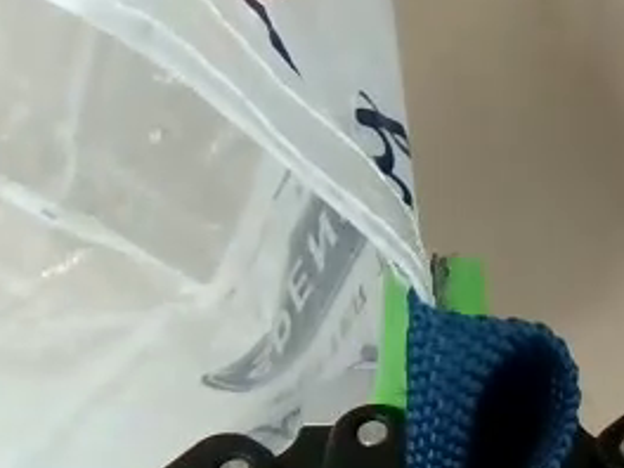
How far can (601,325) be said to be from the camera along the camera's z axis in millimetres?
386

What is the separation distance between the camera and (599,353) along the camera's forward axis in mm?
392

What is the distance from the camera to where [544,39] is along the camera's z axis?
337 mm

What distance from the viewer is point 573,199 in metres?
0.363

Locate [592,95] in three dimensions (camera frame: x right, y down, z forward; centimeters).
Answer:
(11.8, -5.7, 34.4)

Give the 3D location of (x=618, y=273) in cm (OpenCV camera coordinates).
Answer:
(13.9, 2.0, 37.5)

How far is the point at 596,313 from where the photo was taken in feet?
1.258

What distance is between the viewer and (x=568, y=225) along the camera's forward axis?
36.8cm

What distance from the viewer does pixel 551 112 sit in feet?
1.144

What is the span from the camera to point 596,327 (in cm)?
38.6

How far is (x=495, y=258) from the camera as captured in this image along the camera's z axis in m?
0.379
